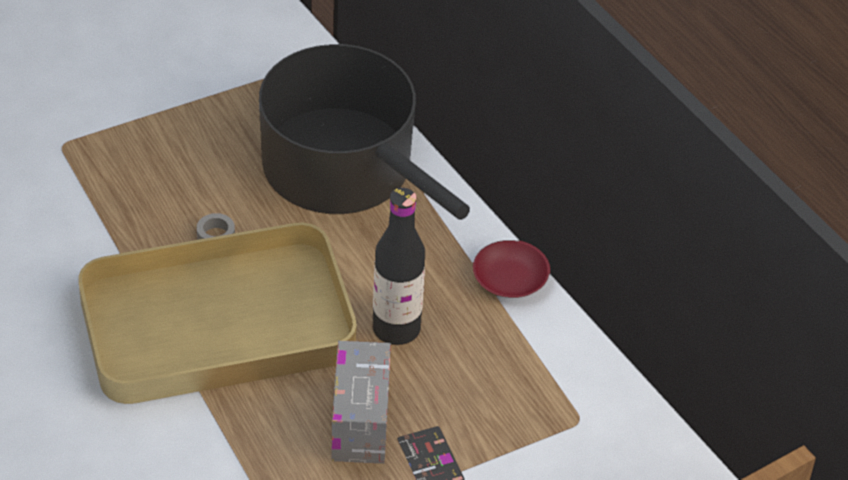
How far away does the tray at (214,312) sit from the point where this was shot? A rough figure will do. About 283 cm from the camera.
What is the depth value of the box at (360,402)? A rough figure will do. 265 cm or so.
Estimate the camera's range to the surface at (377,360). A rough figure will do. Depth: 269 cm.
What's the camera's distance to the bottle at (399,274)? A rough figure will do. 271 cm.
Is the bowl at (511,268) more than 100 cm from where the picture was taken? yes
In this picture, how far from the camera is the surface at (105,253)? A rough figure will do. Somewhere near 289 cm.
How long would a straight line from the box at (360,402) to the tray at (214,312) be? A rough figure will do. Looks like 28 cm.
